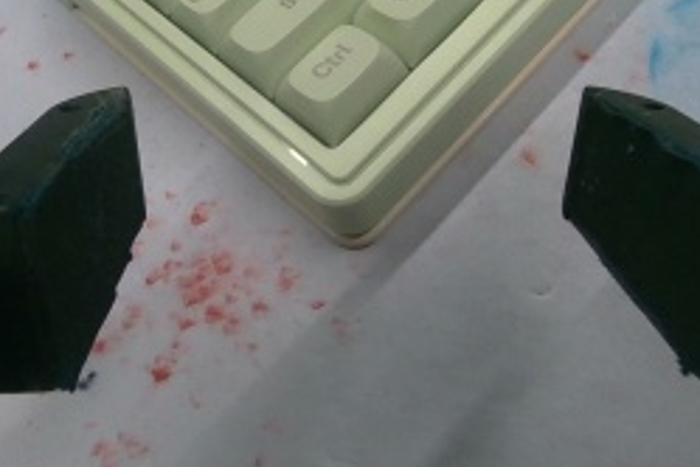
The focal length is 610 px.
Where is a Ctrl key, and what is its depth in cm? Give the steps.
Position in the image: (350, 71)
Edge pixels: (300, 122), (380, 42)
Apparent size = sqrt((380 - 300)**2 + (122 - 42)**2) = 113 px
Physical size ~ 2.2 cm
Depth = focal length * physical size / apparent size = 610 * 2.2 / 113 = 11.9 cm
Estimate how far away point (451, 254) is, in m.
0.13
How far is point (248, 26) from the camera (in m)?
0.13
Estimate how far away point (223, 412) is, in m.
0.12
